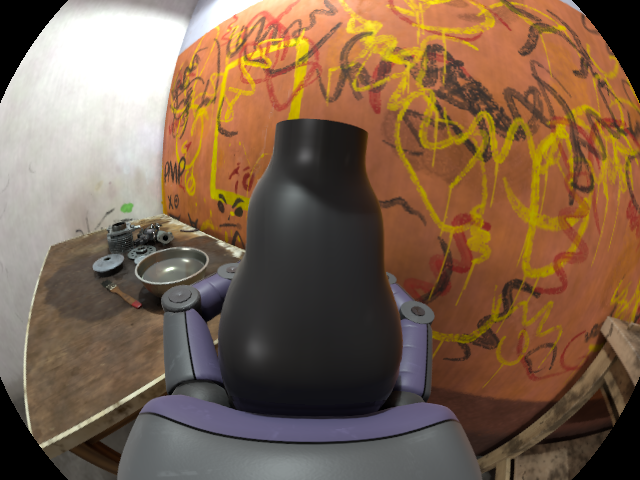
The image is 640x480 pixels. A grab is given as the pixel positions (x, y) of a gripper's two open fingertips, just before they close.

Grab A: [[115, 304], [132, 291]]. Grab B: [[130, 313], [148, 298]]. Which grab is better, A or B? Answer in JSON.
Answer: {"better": "A", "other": "slips"}

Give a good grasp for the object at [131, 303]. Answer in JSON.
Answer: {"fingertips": [[112, 301], [128, 288]]}

